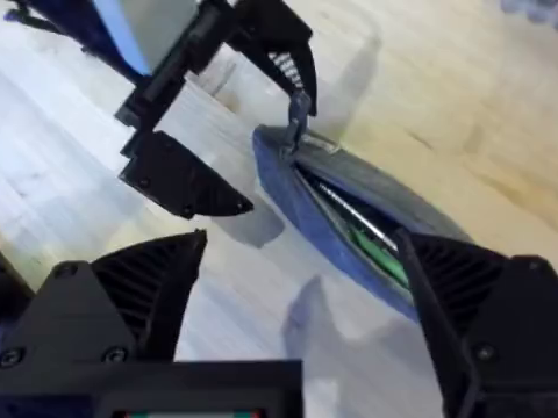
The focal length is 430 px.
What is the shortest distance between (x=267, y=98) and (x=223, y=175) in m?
0.097

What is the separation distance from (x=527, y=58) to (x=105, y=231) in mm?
465

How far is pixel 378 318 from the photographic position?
1.257 feet

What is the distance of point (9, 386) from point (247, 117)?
382mm

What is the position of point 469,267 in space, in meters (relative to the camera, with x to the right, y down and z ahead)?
(0.064, 0.020, 0.141)

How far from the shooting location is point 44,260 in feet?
1.573

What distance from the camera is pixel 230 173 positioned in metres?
0.448

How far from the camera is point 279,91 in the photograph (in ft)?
1.492

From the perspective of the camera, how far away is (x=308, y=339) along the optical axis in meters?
0.394

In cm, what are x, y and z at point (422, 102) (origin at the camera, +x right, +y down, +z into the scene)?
(14.2, -10.6, 41.4)

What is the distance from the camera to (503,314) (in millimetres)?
117

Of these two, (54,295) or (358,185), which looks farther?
(358,185)

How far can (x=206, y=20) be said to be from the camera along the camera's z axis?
27.5 cm

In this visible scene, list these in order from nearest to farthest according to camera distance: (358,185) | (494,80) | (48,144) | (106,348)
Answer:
(106,348) → (358,185) → (494,80) → (48,144)

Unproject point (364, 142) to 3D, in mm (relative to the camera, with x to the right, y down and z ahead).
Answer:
(85, -67, 420)

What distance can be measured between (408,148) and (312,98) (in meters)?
0.118

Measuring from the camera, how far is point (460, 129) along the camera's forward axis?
40.0 centimetres

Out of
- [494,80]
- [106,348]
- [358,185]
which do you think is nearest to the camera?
[106,348]

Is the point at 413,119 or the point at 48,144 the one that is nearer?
the point at 413,119

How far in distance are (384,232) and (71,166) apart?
1.213 ft

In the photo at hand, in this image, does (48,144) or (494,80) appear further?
(48,144)

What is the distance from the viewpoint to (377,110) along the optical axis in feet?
1.391

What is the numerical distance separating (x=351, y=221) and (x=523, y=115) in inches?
8.14
